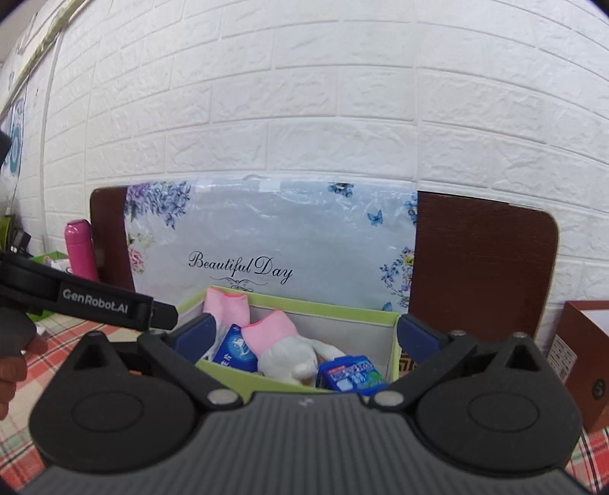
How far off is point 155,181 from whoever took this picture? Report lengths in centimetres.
In this image, the depth of point 155,181 is roughly 43.6 centimetres.
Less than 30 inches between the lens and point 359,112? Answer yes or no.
yes
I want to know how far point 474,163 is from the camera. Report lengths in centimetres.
In this image, the depth of point 474,163 is roughly 30.5 centimetres.
